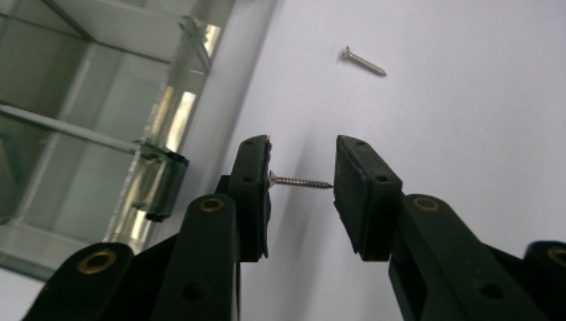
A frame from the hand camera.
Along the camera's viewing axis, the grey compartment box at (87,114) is 0.139 m out.
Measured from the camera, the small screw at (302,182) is 0.134 m away.
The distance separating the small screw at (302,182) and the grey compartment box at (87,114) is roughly 0.109 m.
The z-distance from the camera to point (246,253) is 0.074 m.
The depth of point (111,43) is 0.141 m.
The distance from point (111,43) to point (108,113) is 0.035 m.
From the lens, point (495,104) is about 0.143 m away.
